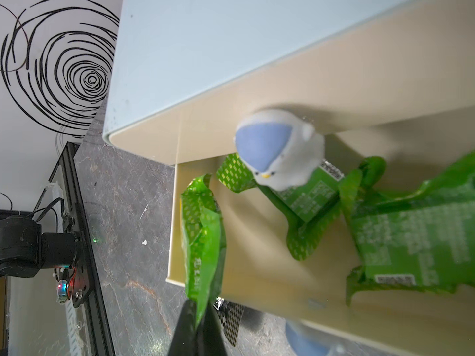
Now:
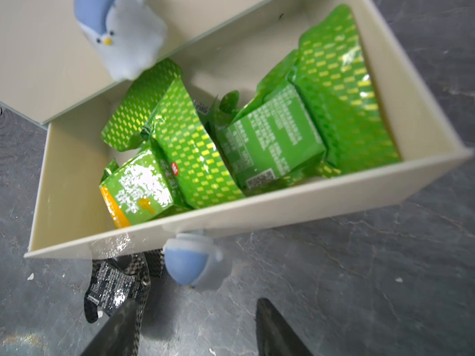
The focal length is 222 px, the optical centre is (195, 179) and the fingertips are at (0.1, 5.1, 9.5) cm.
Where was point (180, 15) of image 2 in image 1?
[342, 119]
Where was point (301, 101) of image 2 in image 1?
out of view
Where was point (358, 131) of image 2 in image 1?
out of view
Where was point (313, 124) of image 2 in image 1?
out of view
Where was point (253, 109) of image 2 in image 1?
[409, 208]
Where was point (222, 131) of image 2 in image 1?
[359, 219]
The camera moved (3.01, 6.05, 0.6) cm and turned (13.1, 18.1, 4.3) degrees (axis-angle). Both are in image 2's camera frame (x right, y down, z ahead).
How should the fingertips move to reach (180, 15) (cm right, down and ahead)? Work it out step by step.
In image 1: (342, 119)
Lens distortion: small
Corrected for the turn = (342, 119) rotated by (-13.1, -18.1, -4.3) degrees = (251, 169)
Shift in y = 169 - 15 = 154 px
Pixels from centre = 169 - 179 = -10 px
Depth = (focal length · move down - pixels from centre · move ahead) / shift = (222 · 6.05 - (-10) · 0.6) / 154 = (1343.1 - (-6)) / 154 = 1349.1 / 154 = 8.8 cm
Right of the camera ≈ -0.6 cm
Down from the camera ≈ -6.1 cm
Offset = (right, down, depth) - fingertips = (-0.6, -6.1, 8.8) - (0.1, 5.1, 9.5) = (-0.7, -11.2, -0.7) cm
Between the fingers? no
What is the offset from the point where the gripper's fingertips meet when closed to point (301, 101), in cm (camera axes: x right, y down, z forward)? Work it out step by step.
In image 1: out of view, so can't triangulate
Depth by eye ≈ 9.9 cm
Right of the camera ≈ 4.7 cm
Down from the camera ≈ -3.2 cm
Offset = (right, down, depth) - fingertips = (4.7, -3.2, 9.9) - (0.1, 5.1, 9.5) = (4.6, -8.3, 0.4) cm
Between the fingers? no
